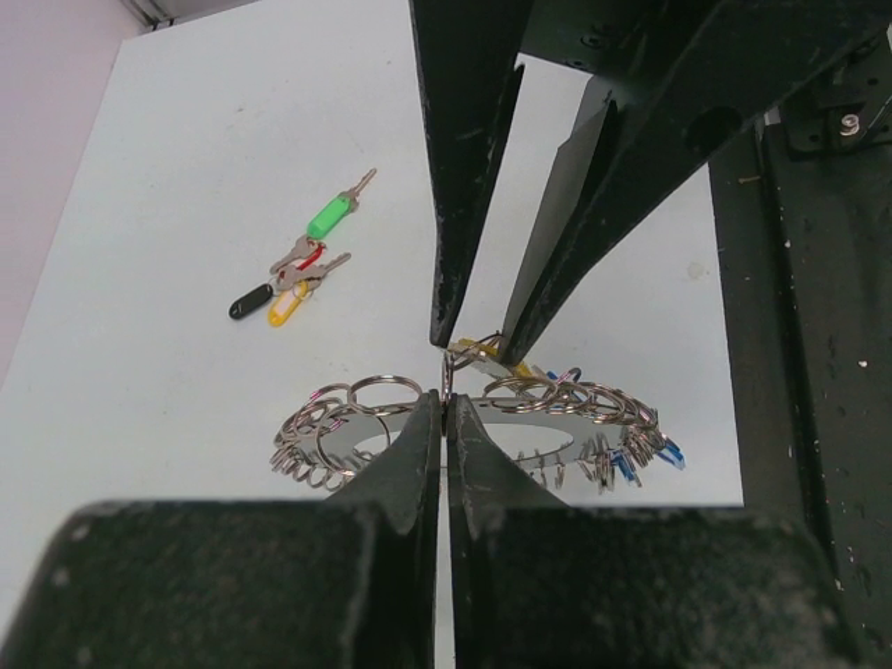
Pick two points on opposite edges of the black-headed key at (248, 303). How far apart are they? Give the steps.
Real size ≈ 4.9 cm
Endpoints: (229, 316), (273, 288)
Apparent size = √((273 − 229)² + (316 − 288)²) = 52 px
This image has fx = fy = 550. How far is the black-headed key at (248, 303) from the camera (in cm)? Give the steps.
Distance = focal length × real size ÷ apparent size = 550 × 4.9 ÷ 52 = 51.8 cm
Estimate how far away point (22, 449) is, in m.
0.537
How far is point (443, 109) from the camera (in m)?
0.093
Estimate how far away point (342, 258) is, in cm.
48.4
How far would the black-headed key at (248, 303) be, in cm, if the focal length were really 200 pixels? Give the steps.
Distance = focal length × real size ÷ apparent size = 200 × 4.9 ÷ 52 = 18.8 cm
